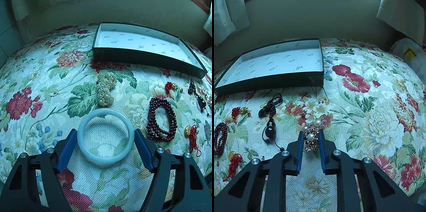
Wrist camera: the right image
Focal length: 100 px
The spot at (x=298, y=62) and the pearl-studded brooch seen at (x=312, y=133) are 199 millimetres apart.
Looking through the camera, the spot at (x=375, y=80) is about 207 millimetres away.
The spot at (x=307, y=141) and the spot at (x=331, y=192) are 75 millimetres apart.
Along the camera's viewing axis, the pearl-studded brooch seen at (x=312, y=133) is 119 millimetres out.
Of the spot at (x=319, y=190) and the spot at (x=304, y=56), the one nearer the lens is the spot at (x=319, y=190).
